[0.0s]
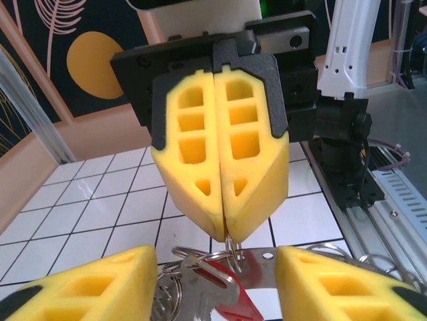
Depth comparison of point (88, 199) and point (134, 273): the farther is point (88, 199).
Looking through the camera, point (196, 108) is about 10.2 centimeters away.
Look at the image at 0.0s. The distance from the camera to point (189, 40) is 12.5 centimeters.
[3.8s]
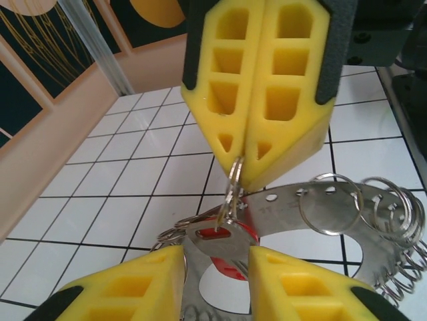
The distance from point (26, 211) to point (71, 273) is 25.1 centimeters.
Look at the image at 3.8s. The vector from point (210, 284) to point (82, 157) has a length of 47.7 centimeters.
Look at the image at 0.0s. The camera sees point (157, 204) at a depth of 54.1 centimeters.
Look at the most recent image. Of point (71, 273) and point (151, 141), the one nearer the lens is point (71, 273).
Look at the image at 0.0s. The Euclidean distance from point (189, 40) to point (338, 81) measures 33.1 centimeters.
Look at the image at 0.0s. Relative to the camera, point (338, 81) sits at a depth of 38.5 centimeters.
